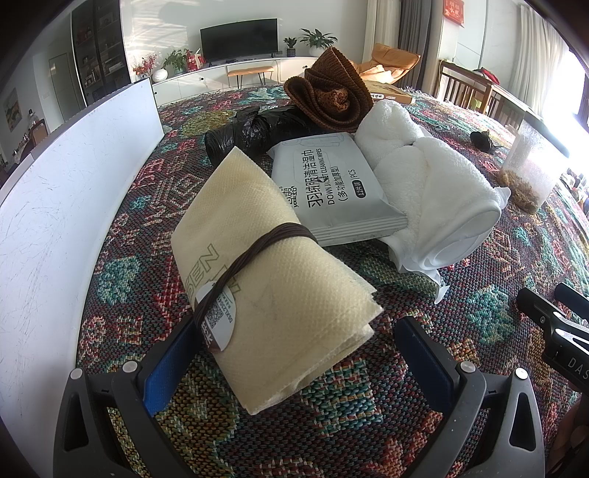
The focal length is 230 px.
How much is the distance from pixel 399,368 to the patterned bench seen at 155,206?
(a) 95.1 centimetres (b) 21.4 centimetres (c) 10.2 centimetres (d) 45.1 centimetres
(b)
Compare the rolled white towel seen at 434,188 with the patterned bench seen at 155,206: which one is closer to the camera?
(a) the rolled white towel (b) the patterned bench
(a)
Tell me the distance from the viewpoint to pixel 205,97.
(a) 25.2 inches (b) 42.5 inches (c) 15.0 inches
(c)
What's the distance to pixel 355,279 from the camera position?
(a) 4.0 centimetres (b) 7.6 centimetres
(b)
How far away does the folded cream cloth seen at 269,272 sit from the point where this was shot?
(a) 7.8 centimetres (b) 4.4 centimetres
(a)
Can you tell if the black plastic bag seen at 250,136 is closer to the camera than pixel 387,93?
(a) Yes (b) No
(a)
